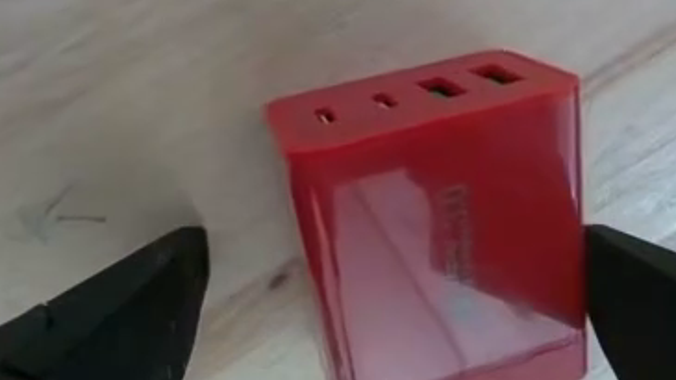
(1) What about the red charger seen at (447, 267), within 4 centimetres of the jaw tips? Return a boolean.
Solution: true
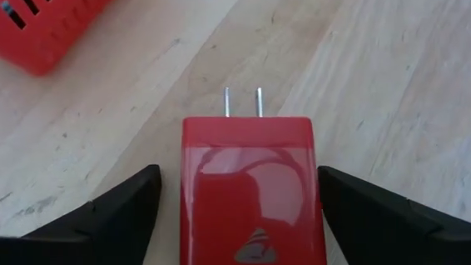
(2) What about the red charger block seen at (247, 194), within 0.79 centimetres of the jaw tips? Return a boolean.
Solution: false
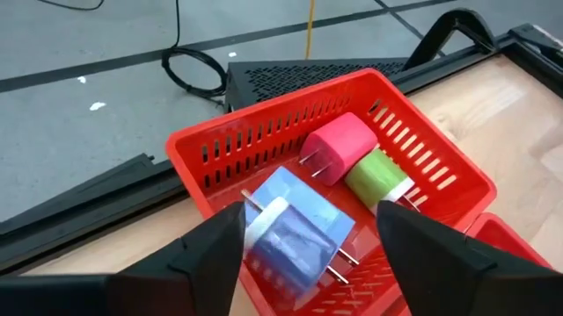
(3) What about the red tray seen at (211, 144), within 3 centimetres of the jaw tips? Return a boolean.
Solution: false
